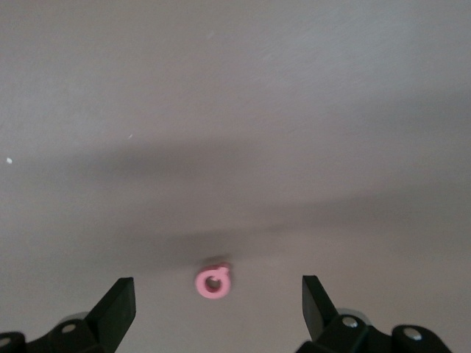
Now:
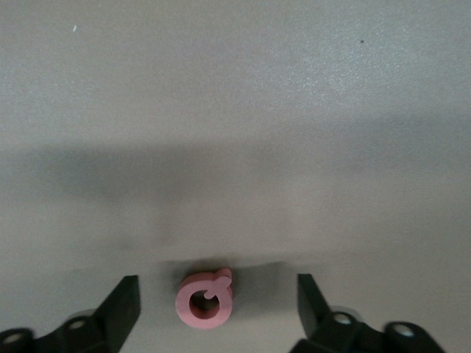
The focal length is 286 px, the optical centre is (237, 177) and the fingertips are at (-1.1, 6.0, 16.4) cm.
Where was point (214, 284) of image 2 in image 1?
[218, 272]
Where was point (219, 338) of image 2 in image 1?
[224, 304]
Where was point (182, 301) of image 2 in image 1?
[199, 282]
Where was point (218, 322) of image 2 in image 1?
[223, 294]
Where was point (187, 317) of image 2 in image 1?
[202, 291]
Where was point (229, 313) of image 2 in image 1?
[231, 289]
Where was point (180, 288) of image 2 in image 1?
[197, 274]
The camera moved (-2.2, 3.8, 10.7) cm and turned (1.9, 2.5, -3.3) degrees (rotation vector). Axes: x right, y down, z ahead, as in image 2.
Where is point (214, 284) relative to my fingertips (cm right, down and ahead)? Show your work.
Match in image 1: (218, 272)
Lens distortion: small, but the shift is too small to rely on once the turn is undone
Depth by eye ~ 15.8 cm
Right of the camera = (x - centre x) * depth / focal length = (214 - 237) * 15.8 / 286 = -1.3 cm
Down from the camera = (y - centre y) * depth / focal length = (284 - 177) * 15.8 / 286 = 5.9 cm
Offset = (right, down, depth) - fingertips = (-1.3, 5.9, 15.8) - (-1.1, 6.0, 16.4) = (-0.2, -0.1, -0.6) cm
Would closing now pinch that exact spot? yes
